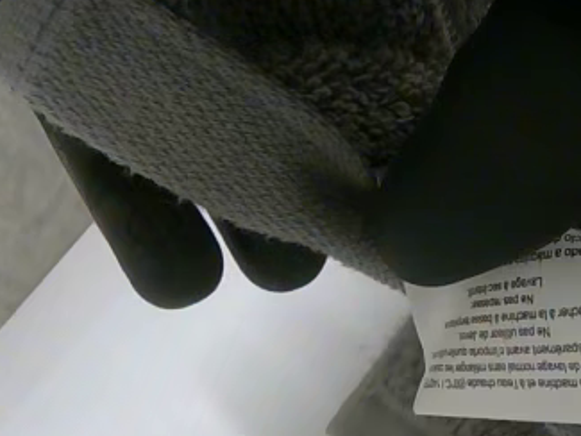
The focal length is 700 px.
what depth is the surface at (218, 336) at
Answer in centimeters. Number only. 26.7
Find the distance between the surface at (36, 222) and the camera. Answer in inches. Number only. 21.3
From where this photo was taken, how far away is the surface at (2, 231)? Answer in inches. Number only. 20.9
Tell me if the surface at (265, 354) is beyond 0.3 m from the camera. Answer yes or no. No.
